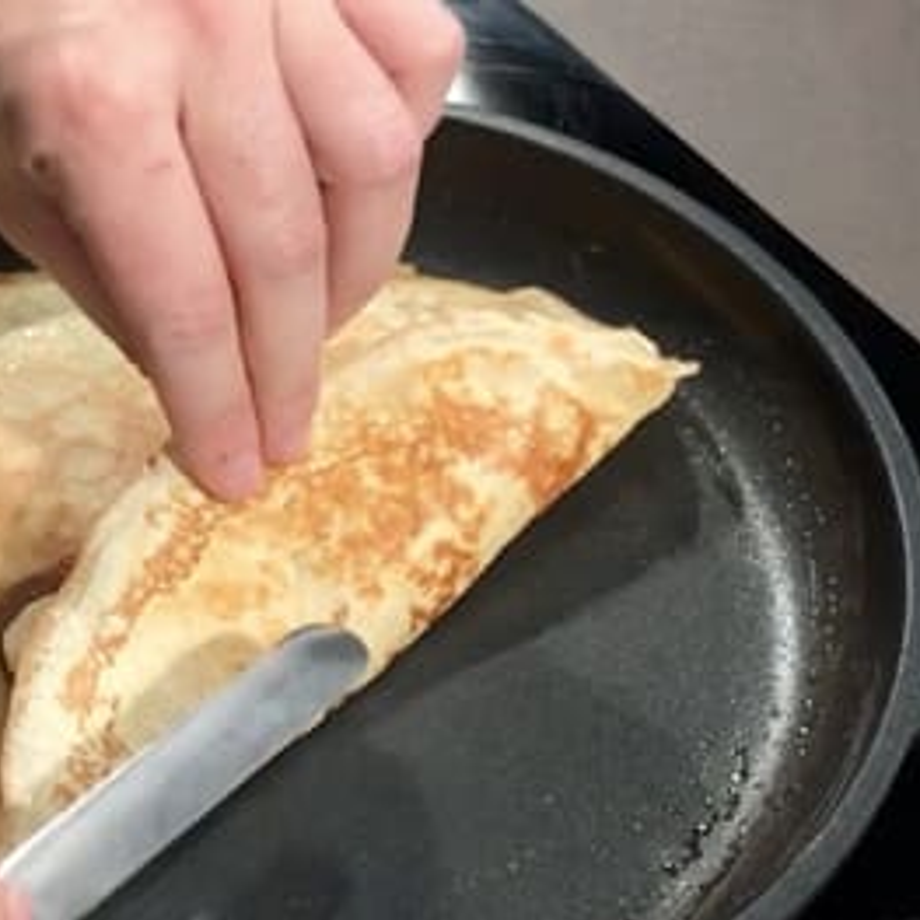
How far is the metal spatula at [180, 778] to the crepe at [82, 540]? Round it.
12 centimetres
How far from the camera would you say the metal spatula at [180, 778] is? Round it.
62 centimetres
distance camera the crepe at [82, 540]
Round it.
72 centimetres
